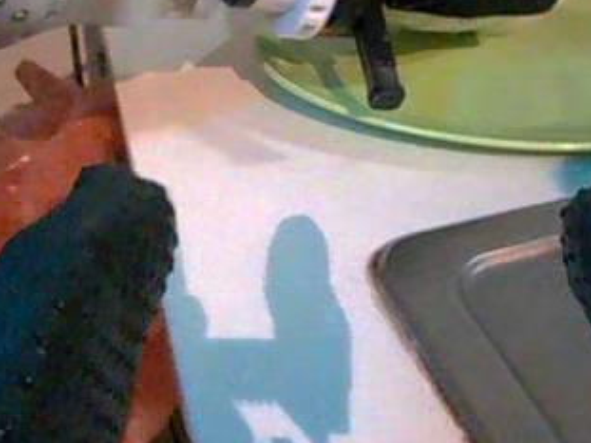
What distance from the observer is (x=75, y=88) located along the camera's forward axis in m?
0.560

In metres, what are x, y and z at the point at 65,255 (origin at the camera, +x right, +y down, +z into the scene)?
(-0.023, 0.003, 0.078)

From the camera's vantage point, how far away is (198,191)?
294mm

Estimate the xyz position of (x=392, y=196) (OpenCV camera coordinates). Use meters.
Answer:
(0.035, -0.009, 0.281)

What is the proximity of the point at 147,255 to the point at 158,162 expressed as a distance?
221 millimetres

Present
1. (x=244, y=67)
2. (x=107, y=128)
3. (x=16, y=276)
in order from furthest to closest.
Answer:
(x=107, y=128)
(x=244, y=67)
(x=16, y=276)

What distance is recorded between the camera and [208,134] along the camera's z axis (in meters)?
0.326

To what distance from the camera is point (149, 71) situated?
1.248 feet

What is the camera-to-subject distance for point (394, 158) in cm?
30.1

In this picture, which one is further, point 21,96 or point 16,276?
point 21,96

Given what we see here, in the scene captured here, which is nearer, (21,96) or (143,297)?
(143,297)

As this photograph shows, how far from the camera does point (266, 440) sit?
206 millimetres

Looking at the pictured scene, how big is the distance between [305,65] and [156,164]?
85 millimetres

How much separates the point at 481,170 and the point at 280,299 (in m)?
0.099

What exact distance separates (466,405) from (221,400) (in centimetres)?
6.7

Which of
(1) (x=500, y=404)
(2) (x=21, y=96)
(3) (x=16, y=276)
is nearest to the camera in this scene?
(3) (x=16, y=276)

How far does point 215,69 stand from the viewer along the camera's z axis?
374 millimetres

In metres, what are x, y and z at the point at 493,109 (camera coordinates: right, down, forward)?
(0.083, -0.048, 0.317)

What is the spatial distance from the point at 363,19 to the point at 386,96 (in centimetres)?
3.2

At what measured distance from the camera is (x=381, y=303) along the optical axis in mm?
240

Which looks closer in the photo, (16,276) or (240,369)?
(16,276)

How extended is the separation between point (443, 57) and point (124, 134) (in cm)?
15.2

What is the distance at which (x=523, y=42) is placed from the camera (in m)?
0.368
